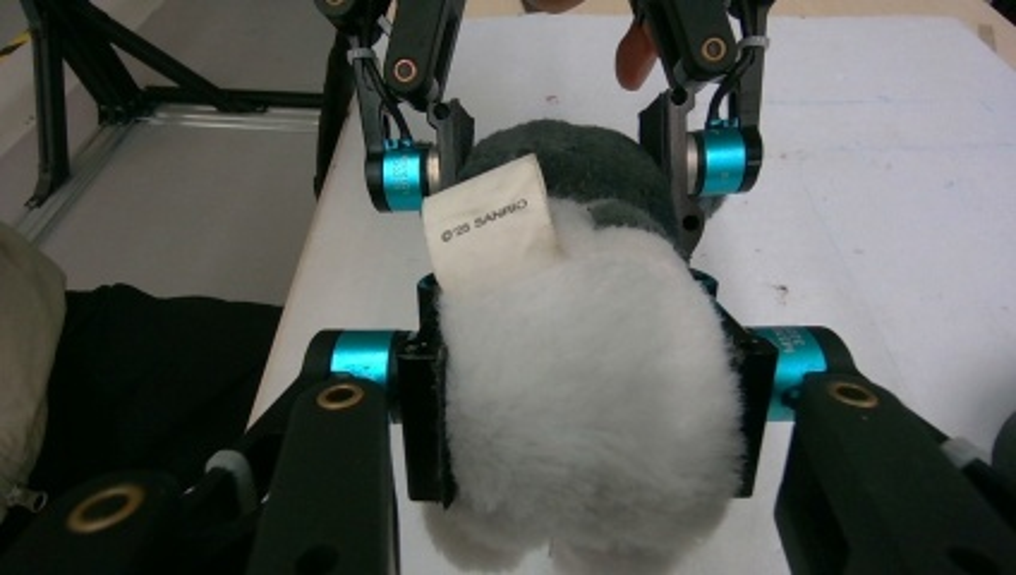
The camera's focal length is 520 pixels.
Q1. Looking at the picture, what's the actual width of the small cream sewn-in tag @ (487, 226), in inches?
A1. About 0.6 in.

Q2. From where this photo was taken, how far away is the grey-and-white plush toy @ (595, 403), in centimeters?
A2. Its depth is about 6.2 cm.

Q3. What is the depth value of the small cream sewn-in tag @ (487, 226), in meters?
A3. Depth: 0.067 m.

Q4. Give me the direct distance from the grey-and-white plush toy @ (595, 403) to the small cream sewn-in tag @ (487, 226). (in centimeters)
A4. My estimate is 2.6 cm.

